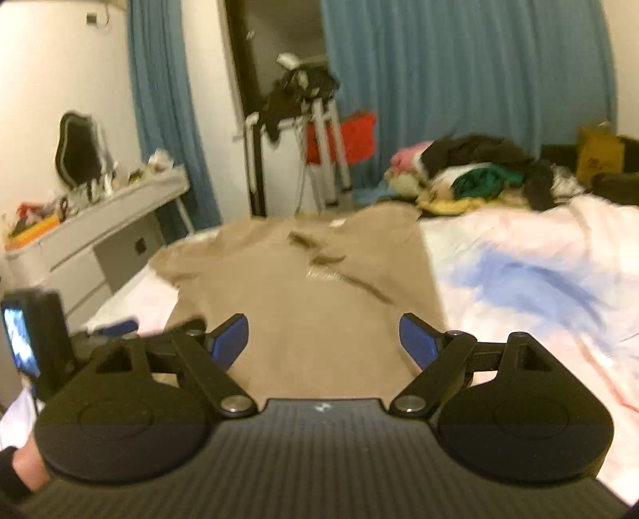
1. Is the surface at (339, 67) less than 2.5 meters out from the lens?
yes
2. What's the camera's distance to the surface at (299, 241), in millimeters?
494
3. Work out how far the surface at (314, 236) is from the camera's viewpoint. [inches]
19.3
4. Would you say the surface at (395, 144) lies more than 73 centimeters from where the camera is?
yes
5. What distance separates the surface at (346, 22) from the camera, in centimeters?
102.9
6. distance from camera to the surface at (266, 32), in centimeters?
143.9
